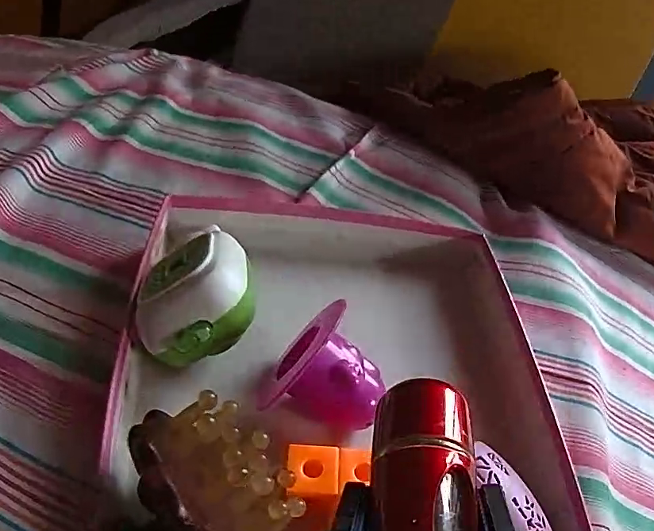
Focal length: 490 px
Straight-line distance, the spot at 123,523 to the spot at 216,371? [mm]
Around 82 mm, point to point.
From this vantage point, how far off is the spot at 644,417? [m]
It's about 0.250 m away.
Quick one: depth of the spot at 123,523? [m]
0.148 m, roughly.
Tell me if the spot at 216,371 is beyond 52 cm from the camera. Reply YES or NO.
NO
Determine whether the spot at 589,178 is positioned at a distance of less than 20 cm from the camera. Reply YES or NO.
NO
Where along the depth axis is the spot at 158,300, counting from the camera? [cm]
The camera is 18.5 cm from the spot at 158,300.
